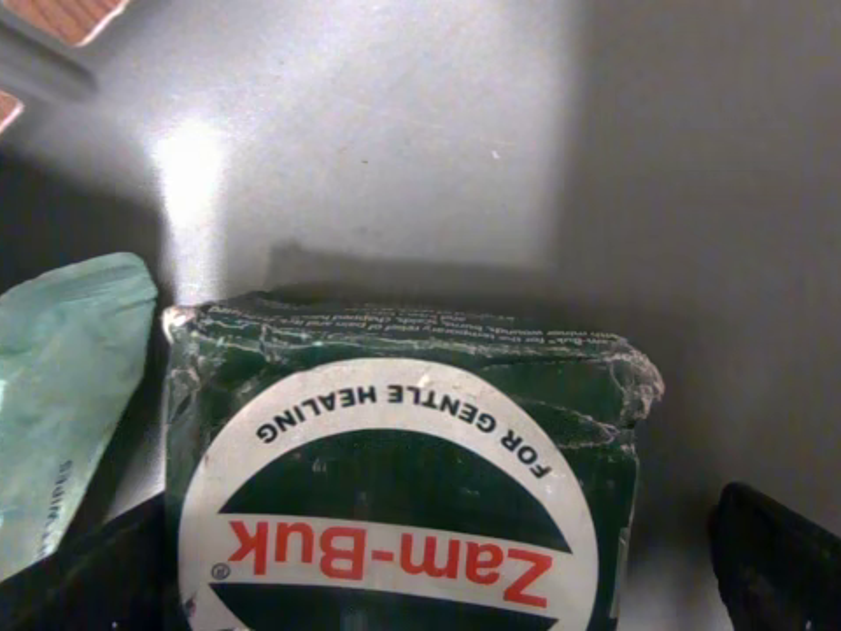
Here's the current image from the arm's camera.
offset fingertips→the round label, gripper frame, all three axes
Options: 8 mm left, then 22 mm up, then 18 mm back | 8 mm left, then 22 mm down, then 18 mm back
8 mm left, then 22 mm up, then 18 mm back

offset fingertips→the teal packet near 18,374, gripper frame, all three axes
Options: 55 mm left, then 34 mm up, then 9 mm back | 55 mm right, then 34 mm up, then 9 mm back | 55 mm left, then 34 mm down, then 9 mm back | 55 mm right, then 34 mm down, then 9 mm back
55 mm left, then 34 mm up, then 9 mm back

